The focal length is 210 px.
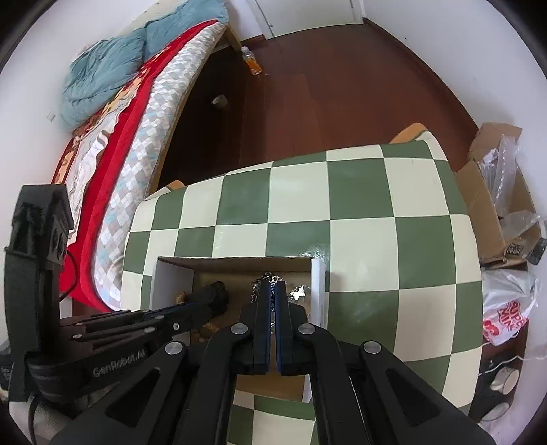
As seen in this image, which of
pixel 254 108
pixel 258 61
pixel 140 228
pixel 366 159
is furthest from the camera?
pixel 258 61

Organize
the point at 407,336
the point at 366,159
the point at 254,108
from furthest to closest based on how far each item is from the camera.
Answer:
the point at 254,108, the point at 366,159, the point at 407,336

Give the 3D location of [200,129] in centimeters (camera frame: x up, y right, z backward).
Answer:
(60.6, -42.5, -109.0)

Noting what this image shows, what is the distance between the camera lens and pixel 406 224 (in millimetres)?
201

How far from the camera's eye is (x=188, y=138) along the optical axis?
1.10 meters

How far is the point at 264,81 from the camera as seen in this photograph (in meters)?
1.06

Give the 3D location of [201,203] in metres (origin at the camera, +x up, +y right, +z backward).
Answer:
(0.045, -0.108, -0.308)

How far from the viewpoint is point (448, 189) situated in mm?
189

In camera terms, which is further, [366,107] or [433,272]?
[366,107]

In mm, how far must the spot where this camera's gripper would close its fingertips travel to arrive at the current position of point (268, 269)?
92

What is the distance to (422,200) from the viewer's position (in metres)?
0.20

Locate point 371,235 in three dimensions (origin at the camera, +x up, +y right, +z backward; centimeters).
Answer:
(-0.3, 10.8, -21.2)

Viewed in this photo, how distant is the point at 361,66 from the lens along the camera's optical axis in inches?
34.06

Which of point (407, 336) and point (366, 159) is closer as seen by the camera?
point (407, 336)

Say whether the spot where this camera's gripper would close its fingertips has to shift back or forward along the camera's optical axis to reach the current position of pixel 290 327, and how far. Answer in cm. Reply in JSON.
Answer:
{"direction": "back", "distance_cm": 4.5}

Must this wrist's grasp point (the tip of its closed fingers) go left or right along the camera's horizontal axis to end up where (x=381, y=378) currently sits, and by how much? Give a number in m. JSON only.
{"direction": "right", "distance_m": 0.035}

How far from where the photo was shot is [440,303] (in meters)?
0.16

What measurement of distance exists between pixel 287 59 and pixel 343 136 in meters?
0.88

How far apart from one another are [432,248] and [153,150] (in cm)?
62.5

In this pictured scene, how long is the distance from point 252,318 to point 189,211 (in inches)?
10.27

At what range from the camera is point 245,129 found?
0.96 metres

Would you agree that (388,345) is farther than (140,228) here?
No

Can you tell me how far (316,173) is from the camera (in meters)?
0.26

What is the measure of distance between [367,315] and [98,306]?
519 mm

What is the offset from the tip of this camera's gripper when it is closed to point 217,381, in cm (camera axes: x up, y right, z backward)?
(-1.0, -1.8, 7.7)

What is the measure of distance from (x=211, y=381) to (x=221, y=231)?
0.778ft

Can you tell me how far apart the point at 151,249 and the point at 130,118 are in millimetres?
479
